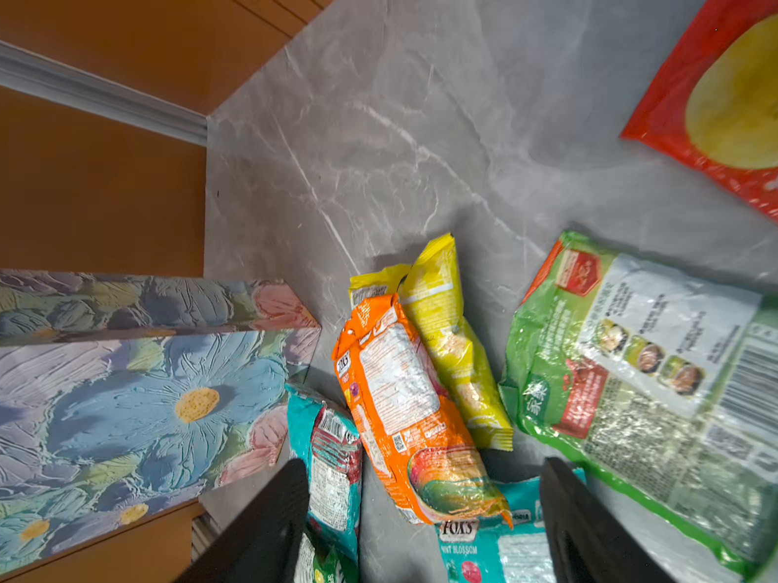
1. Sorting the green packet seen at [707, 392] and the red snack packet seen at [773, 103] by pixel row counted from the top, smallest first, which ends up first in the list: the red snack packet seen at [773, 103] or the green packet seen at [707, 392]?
the red snack packet
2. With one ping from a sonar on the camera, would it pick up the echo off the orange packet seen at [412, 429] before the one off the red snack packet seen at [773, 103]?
no
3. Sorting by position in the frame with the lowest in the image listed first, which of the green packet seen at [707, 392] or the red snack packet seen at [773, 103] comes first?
the green packet
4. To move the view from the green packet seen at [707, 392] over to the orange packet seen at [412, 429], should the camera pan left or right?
left
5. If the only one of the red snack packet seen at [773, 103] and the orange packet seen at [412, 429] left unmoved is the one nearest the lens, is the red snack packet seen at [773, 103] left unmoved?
yes
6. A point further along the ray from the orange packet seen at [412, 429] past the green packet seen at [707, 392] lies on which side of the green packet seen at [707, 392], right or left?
right
